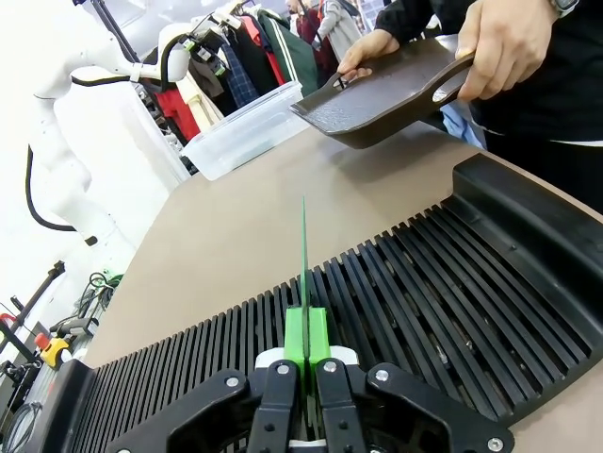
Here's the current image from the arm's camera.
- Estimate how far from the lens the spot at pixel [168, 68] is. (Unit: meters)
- 0.772 meters.
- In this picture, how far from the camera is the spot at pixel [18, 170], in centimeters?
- 139.9 centimeters.
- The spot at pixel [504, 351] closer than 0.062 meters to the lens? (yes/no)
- No.
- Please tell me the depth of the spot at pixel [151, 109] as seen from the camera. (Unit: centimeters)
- 223.8 centimeters.
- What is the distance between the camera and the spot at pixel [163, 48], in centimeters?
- 74.9 centimeters.
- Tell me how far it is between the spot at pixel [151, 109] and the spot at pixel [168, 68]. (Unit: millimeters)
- 1723 millimeters.
